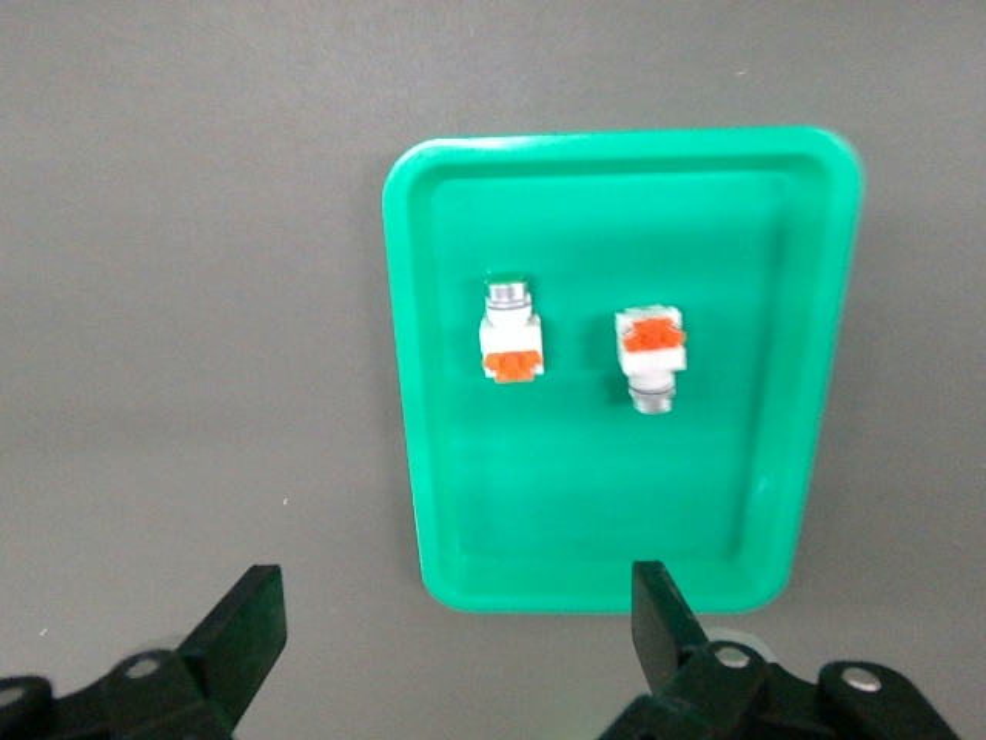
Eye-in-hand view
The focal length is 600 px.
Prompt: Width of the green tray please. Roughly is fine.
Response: Just about 27 cm.

